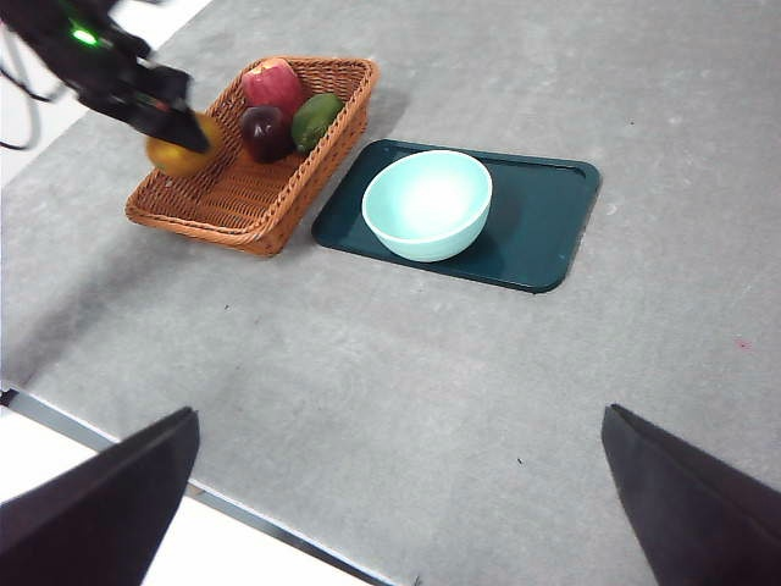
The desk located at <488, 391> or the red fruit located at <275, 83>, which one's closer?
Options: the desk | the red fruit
the desk

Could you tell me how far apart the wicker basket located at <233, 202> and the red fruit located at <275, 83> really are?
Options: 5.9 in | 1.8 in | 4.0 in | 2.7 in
5.9 in

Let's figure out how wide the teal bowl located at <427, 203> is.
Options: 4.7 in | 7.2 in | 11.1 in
4.7 in

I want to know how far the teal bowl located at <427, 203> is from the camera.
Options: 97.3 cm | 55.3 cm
55.3 cm

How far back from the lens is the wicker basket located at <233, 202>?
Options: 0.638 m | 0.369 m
0.638 m

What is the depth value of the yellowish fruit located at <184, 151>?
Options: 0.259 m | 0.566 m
0.566 m

